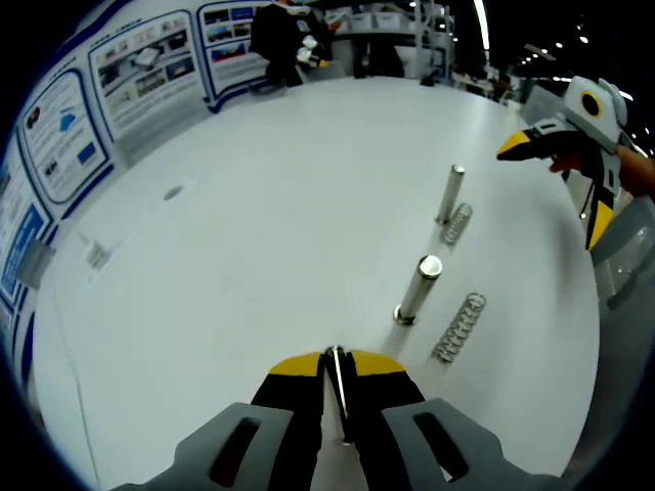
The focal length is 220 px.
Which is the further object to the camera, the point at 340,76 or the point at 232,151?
the point at 340,76

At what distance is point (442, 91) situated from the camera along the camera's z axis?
759 millimetres

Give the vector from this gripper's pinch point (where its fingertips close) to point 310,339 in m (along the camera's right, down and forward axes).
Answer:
(-0.017, -0.002, 0.015)

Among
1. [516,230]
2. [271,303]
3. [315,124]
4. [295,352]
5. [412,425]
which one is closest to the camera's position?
[412,425]

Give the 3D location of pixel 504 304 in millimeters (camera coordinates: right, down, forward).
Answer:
(134, 42, 125)

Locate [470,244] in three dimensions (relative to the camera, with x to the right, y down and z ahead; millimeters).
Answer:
(123, -5, 164)

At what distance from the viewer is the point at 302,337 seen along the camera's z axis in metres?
0.131

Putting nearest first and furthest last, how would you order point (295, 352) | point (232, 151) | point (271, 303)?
point (295, 352), point (271, 303), point (232, 151)

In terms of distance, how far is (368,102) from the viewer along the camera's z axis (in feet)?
1.659

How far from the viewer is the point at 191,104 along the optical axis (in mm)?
613

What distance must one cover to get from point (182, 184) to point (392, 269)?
13.64 inches

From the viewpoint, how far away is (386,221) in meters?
0.190

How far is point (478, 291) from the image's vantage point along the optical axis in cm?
13.7

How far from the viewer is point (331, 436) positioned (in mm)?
90

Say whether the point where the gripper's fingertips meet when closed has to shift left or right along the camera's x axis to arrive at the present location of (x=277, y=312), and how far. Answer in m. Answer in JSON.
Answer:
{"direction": "left", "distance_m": 0.040}

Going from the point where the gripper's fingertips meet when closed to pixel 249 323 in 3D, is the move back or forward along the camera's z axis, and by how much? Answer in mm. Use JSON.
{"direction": "forward", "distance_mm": 23}

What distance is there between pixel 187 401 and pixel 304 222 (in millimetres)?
181

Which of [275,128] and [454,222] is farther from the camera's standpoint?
[275,128]

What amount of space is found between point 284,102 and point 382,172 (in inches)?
23.05

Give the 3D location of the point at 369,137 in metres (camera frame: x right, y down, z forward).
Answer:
(0.064, -0.185, 0.318)

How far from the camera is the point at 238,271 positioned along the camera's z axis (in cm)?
16.8

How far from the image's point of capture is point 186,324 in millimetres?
139

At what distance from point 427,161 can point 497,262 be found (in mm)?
172

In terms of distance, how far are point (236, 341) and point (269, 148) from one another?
30.2cm

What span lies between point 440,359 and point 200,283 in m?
0.193

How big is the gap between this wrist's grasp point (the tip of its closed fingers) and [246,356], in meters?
0.061
